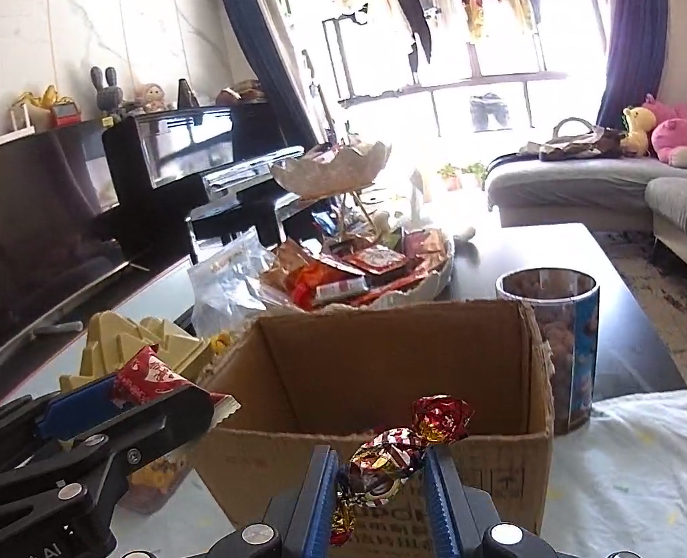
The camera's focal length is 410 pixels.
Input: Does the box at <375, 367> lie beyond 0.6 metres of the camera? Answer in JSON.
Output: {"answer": false}
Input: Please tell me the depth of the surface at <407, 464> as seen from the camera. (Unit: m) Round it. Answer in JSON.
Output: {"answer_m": 0.1}
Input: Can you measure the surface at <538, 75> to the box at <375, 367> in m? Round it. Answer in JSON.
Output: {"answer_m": 4.0}
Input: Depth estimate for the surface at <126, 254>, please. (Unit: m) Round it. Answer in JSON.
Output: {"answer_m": 1.8}
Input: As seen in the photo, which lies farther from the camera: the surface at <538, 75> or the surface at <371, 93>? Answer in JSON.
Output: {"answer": "surface at <371, 93>"}
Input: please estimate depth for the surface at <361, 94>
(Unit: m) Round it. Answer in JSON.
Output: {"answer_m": 3.9}
